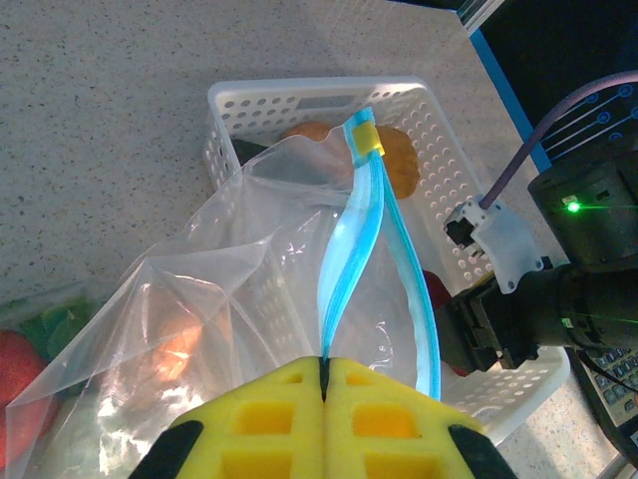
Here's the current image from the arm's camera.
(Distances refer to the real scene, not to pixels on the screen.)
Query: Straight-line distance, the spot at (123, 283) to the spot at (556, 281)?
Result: 31.5cm.
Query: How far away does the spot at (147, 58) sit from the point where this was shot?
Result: 37.8cm.
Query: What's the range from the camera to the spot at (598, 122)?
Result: 60.0cm.
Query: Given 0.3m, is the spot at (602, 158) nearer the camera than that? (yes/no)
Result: Yes.
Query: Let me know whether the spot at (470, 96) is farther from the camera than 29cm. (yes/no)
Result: Yes.
